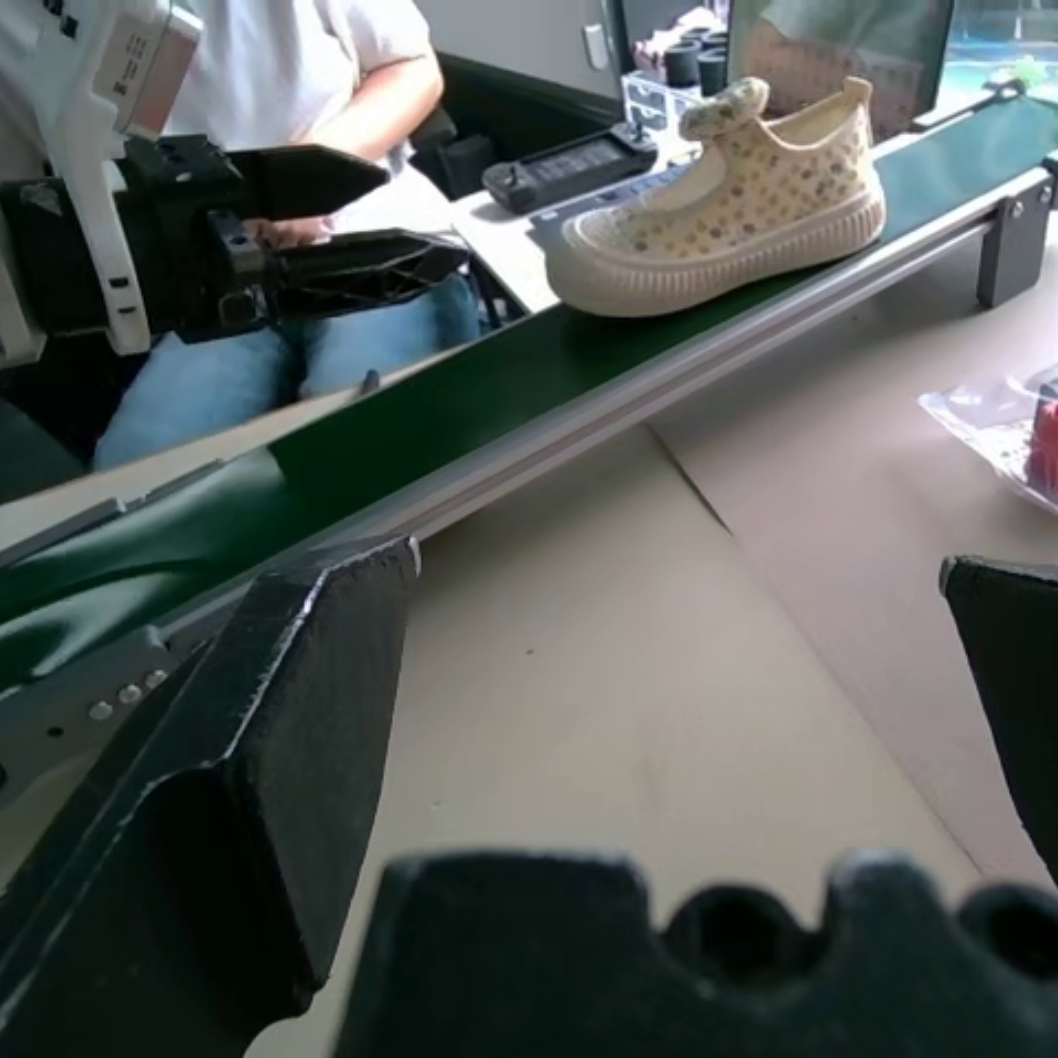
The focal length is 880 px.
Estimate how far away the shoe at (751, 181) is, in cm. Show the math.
Physical size ≈ 13.2 cm
Edges: (549, 247), (870, 143)
Size in the image = √((870 − 549)² + (247 − 143)²) = 337 px
Distance = focal length × physical size / size in the image = 880 × 13.2 / 337 = 34.5 cm
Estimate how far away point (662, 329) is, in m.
0.344
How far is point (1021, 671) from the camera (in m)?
0.085
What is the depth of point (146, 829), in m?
0.056
